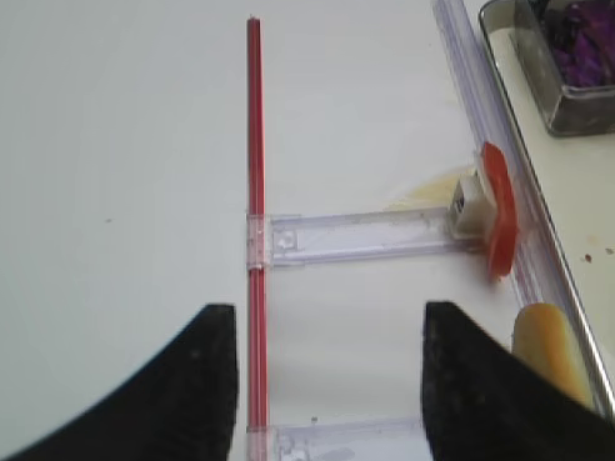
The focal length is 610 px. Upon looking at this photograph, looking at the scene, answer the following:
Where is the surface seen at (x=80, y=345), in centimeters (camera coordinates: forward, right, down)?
(37.2, -13.4, 6.8)

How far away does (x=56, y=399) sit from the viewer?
35.5 cm

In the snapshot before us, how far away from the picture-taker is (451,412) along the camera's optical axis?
0.098 metres

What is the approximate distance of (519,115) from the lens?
1.481ft

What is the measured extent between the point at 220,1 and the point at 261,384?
35.1cm

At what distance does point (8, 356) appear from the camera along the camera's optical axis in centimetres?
37.0

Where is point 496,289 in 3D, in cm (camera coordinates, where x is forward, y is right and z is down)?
(37.6, 11.7, 3.6)

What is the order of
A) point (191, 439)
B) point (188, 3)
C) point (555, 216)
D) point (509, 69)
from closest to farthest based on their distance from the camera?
point (191, 439) < point (555, 216) < point (509, 69) < point (188, 3)

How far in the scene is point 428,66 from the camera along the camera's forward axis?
1.591 ft

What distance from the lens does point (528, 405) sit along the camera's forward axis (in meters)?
0.079

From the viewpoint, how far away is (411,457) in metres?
0.327

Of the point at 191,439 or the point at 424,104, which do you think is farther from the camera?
the point at 424,104

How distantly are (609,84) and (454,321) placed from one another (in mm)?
391

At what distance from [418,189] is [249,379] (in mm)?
171

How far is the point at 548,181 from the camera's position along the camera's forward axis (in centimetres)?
41.8

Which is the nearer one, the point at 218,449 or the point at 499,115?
the point at 218,449

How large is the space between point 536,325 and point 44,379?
27.1cm

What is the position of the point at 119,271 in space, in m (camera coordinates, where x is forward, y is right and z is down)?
(0.397, -0.120, 0.026)

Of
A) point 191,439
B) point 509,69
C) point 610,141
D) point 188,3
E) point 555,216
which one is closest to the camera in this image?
point 191,439

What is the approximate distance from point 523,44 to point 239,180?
25.1 centimetres

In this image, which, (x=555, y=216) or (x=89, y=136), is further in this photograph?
(x=89, y=136)

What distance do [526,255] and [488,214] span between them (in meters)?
0.047

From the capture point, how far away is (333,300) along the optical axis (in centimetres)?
37.8
